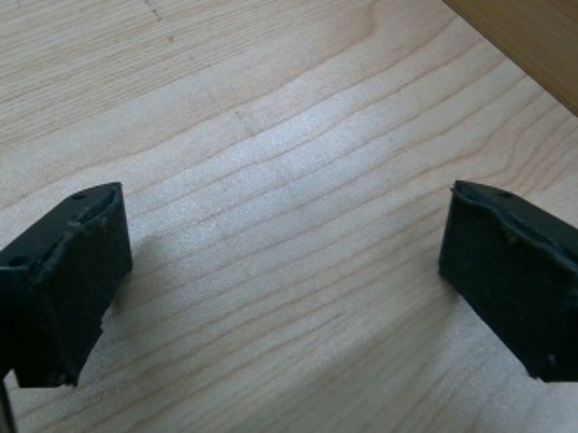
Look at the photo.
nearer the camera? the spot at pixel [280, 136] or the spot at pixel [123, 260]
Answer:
spot at pixel [123, 260]
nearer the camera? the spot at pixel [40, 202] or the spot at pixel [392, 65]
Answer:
spot at pixel [40, 202]
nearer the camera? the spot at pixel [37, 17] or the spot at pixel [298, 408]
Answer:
spot at pixel [298, 408]
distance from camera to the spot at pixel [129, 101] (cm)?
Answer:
11.7
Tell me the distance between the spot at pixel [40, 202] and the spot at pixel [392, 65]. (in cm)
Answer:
11.5
